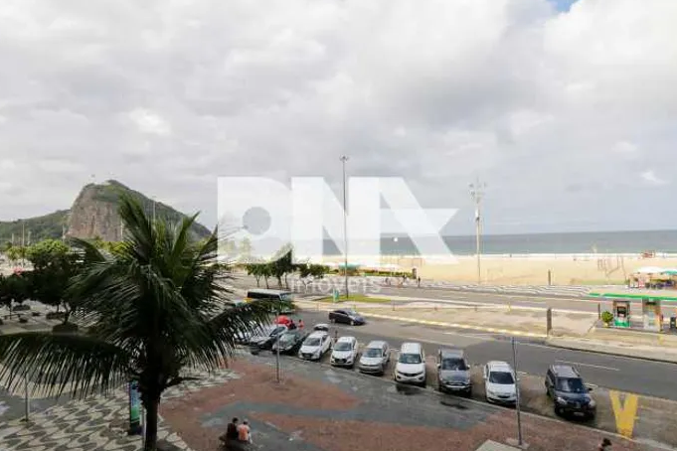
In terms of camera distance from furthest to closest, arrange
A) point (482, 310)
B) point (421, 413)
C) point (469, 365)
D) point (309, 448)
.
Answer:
point (482, 310) → point (469, 365) → point (421, 413) → point (309, 448)

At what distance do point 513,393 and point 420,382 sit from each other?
14.2 feet

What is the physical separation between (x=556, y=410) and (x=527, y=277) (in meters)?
55.4

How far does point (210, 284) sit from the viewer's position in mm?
8284

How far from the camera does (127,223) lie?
7.60 m

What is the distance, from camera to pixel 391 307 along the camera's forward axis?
137ft

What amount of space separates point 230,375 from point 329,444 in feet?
31.8

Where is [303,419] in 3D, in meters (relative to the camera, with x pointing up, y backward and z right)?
(-7.89, -15.94, -1.41)

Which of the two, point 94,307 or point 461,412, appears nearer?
point 94,307

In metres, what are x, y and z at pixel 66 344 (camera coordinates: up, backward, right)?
(-2.03, -6.71, -4.60)

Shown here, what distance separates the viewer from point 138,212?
7687 millimetres

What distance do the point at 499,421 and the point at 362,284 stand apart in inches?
1882

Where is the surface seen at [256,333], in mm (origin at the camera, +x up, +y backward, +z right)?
(-2298, -8365, -1717)

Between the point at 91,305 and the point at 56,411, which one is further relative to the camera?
the point at 56,411

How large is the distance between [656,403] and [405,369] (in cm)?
1076

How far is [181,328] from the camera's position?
277 inches

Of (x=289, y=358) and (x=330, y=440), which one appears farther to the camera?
(x=289, y=358)

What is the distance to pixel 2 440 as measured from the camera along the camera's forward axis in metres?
14.7

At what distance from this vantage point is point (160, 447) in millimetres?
13197

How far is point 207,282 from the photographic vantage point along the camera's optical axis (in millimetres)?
8238

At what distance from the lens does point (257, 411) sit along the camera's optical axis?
55.2 feet

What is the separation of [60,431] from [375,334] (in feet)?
67.6

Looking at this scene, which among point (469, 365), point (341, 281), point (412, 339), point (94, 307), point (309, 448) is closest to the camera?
point (94, 307)
